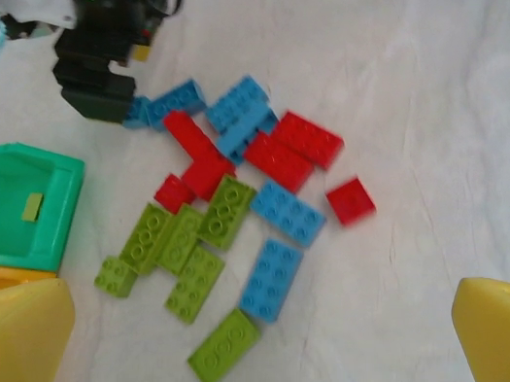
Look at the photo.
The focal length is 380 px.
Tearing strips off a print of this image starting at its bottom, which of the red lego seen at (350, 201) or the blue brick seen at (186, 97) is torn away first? the red lego
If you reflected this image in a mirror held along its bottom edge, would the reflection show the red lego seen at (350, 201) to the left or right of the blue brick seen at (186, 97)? right
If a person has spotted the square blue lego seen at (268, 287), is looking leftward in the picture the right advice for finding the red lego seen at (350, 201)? no
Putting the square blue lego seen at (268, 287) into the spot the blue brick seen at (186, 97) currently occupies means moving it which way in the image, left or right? left
